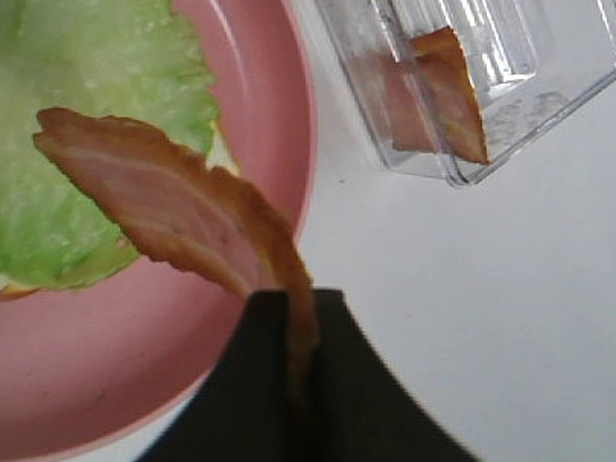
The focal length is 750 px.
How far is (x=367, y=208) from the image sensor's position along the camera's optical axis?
0.347m

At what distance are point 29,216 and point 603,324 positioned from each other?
0.332 m

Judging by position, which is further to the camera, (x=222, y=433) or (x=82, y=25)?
(x=82, y=25)

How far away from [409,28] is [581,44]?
3.87 inches

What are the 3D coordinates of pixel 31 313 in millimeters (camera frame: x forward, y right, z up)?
(259, -94, -28)

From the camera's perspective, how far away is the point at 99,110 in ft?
0.809

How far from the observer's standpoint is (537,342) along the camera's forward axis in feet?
1.354

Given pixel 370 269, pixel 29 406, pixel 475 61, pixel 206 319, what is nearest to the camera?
pixel 29 406

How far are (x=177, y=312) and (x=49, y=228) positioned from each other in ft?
0.207

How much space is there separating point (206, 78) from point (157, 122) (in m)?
0.025

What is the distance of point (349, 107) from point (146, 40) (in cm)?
11.3

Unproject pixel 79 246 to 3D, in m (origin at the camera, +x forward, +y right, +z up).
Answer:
(0.248, -0.075, -0.005)

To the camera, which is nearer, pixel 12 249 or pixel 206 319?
pixel 12 249

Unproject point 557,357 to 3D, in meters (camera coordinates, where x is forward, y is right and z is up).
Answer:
(0.421, 0.134, -0.067)

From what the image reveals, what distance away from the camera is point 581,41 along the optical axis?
384 millimetres

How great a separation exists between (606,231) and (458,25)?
0.158m

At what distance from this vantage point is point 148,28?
255mm

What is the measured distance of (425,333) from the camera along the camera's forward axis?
369 mm

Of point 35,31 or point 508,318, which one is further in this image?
point 508,318

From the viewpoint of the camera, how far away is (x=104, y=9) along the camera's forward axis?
0.245 meters

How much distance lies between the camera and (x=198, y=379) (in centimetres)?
26.9

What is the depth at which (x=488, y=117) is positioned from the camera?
1.207ft

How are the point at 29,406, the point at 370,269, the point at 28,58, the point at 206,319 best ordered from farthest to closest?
1. the point at 370,269
2. the point at 206,319
3. the point at 29,406
4. the point at 28,58
